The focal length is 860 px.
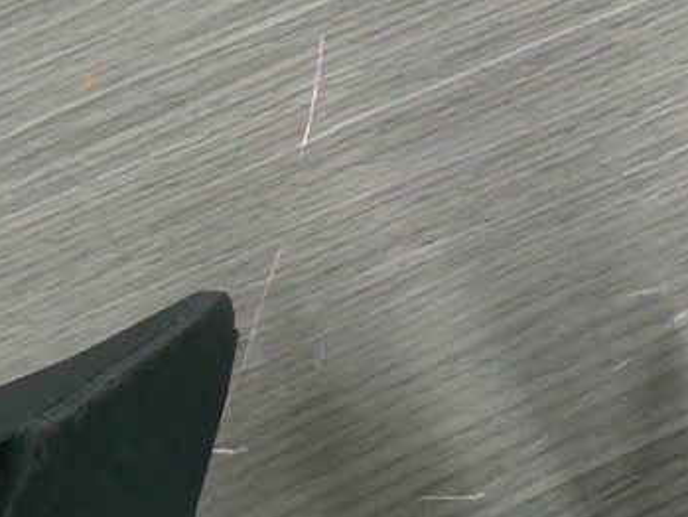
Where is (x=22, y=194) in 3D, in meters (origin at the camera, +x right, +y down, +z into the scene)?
(-0.071, -0.015, 0.207)

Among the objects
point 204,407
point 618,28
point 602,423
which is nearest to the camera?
point 204,407

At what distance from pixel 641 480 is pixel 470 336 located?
4.5 centimetres

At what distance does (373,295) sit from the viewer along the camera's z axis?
0.185 meters

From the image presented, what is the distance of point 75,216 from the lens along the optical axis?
0.666 feet

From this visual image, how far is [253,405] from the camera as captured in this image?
18.4 cm

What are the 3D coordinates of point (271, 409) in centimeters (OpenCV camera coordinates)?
(-1.4, 3.1, 18.3)

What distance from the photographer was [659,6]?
0.625 feet

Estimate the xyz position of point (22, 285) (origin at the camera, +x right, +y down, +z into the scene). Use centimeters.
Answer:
(-6.8, 0.5, 20.1)

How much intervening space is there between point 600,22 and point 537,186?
44 millimetres

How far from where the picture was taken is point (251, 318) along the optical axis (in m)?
0.189

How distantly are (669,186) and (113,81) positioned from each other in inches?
5.17

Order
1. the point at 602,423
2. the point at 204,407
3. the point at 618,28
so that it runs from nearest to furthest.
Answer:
the point at 204,407 < the point at 602,423 < the point at 618,28

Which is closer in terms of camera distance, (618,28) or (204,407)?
(204,407)

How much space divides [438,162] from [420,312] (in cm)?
3.4

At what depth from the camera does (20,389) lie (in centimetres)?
10.8

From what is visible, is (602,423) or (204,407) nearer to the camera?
(204,407)

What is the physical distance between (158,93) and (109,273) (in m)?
0.044

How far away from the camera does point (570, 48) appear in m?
0.192

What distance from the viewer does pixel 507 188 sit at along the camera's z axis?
18.6cm

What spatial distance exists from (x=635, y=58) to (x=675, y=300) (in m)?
0.058

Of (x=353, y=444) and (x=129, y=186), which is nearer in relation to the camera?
(x=353, y=444)

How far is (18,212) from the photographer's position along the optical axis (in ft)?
0.675
